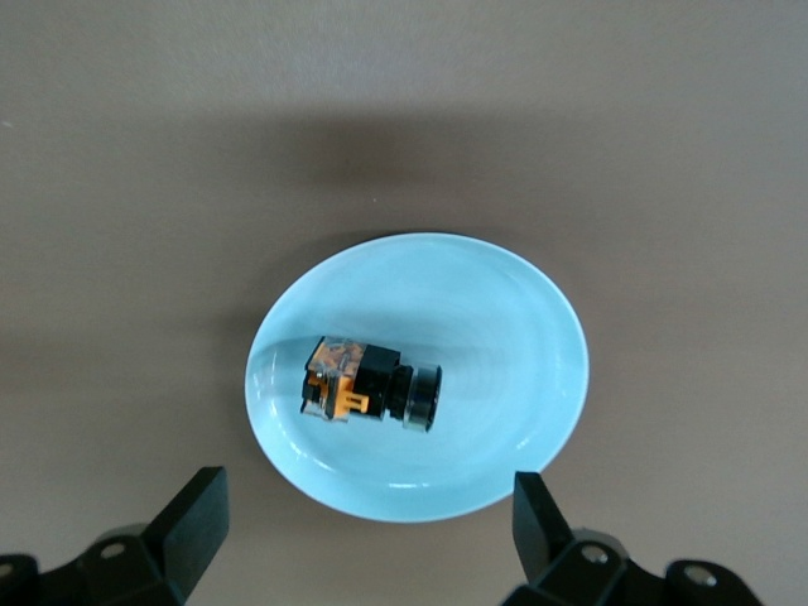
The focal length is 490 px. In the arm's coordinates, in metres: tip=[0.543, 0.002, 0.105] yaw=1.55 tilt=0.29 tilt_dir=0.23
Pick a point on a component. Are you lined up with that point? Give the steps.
Component: at (355, 378)
Where the gripper would land: (369, 357)
Gap right in the picture ≈ -0.007 m
Gap up in the picture ≈ -0.005 m
Picture right, in the arm's axes = (cos(yaw), sin(yaw)) = (cos(1.55), sin(1.55)) = (0.021, 1.000)
Picture up, in the arm's axes = (-sin(yaw), cos(yaw)) = (-1.000, 0.021)
Move = gap right × picture right + gap up × picture up = -0.007 × (0.021, 1.000) + (-0.005) × (-1.000, 0.021) = (0.005, -0.007) m
New position = tip + move = (0.543, 0.002) + (0.005, -0.007) = (0.548, -0.005) m
Length of the move = √(0.005² + (-0.007)²) = 0.009 m
Lined up (within 0.02 m)? 0.009 < 0.02, so yes
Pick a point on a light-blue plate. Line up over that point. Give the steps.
Light-blue plate: at (452, 302)
Where the gripper would land: (369, 357)
Gap right in the picture ≈ 0.046 m
Gap up in the picture ≈ 0.019 m
Picture right, in the arm's axes = (cos(yaw), sin(yaw)) = (cos(1.55), sin(1.55)) = (0.021, 1.000)
Picture up, in the arm's axes = (-sin(yaw), cos(yaw)) = (-1.000, 0.021)
Move = gap right × picture right + gap up × picture up = 0.046 × (0.021, 1.000) + 0.019 × (-1.000, 0.021) = (-0.018, 0.046) m
New position = tip + move = (0.543, 0.002) + (-0.018, 0.046) = (0.525, 0.048) m
Length of the move = √((-0.018)² + 0.046²) = 0.049 m
Lined up to begin with (within 0.02 m)? 0.049 ≥ 0.02, so no
